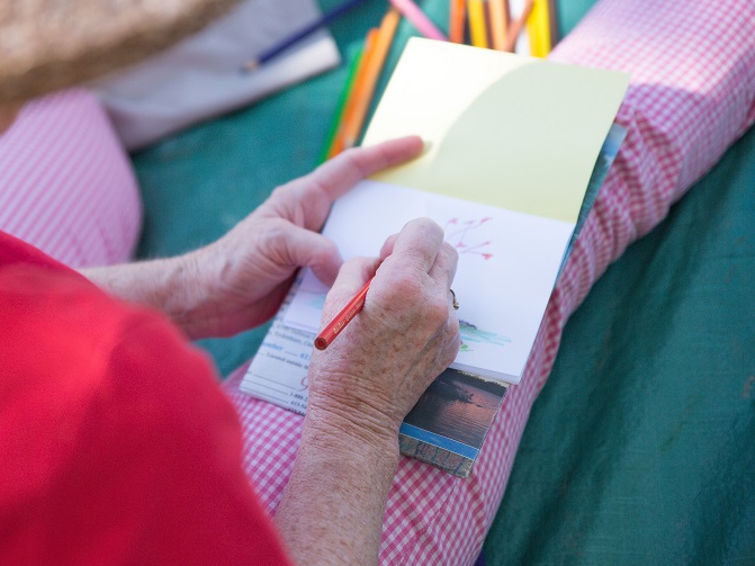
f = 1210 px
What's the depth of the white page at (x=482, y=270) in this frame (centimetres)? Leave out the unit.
71

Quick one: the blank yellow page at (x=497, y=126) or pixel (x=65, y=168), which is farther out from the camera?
pixel (x=65, y=168)

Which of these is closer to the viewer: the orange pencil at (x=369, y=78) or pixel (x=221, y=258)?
pixel (x=221, y=258)

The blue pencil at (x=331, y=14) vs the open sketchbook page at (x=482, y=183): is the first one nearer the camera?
No

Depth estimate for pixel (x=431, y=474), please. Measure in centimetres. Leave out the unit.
68

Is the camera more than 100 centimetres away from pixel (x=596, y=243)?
No

